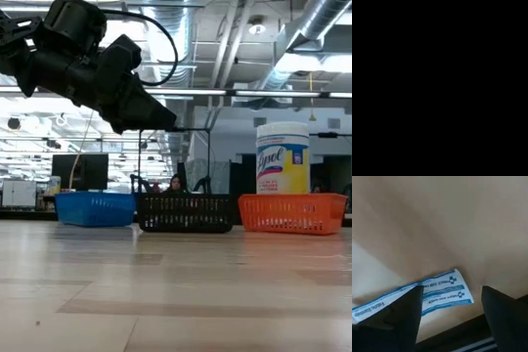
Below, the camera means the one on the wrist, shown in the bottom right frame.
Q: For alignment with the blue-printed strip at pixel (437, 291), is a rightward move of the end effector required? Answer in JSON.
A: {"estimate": false}
